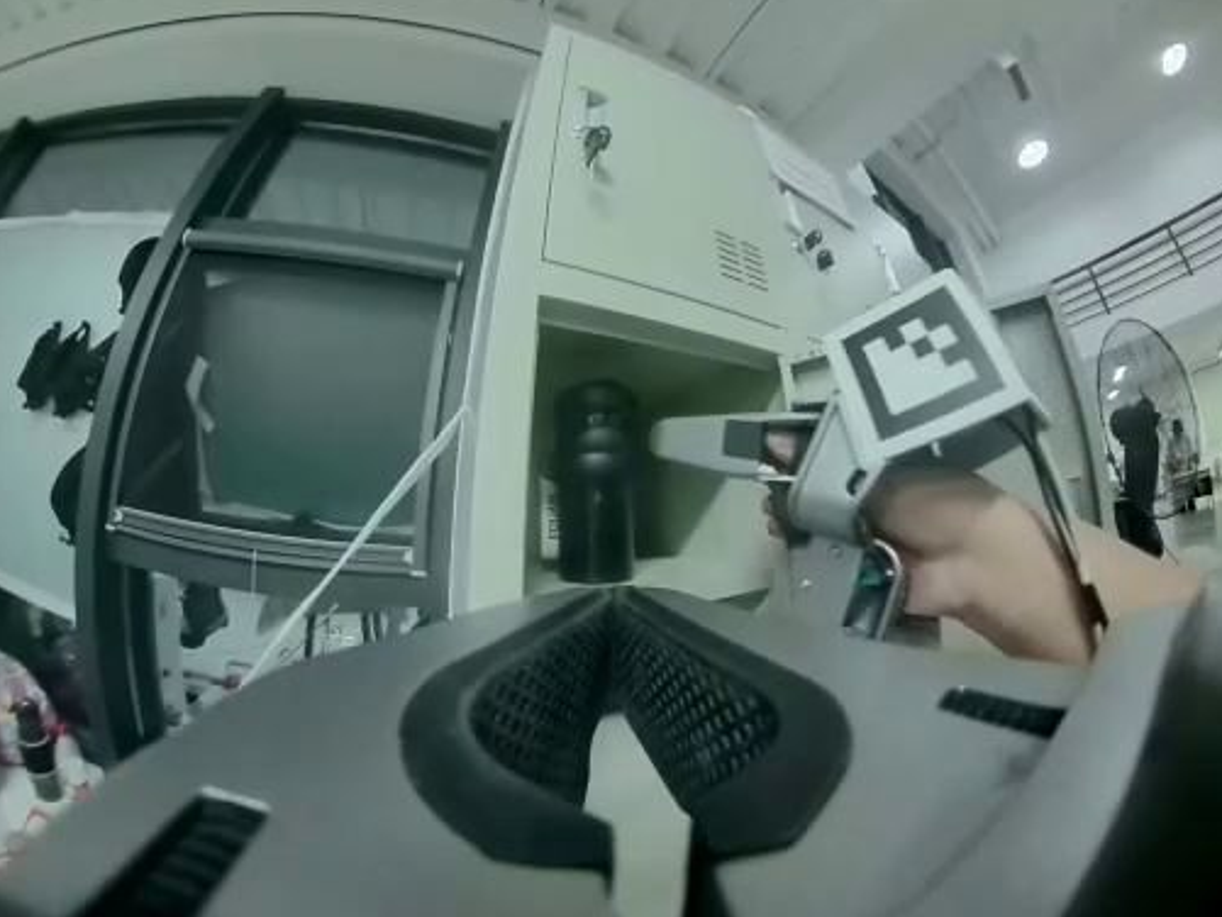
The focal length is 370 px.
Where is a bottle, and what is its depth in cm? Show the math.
Location: (596, 484)
Edge pixels: (557, 481), (635, 481)
Apparent size = 635 - 557 = 78 px
Actual size ≈ 7.5 cm
Distance from the camera = focal length * actual size / apparent size = 370 * 7.5 / 78 = 35.6 cm
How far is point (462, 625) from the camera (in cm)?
8.0
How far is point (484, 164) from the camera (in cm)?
140.2
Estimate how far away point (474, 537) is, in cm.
19.9
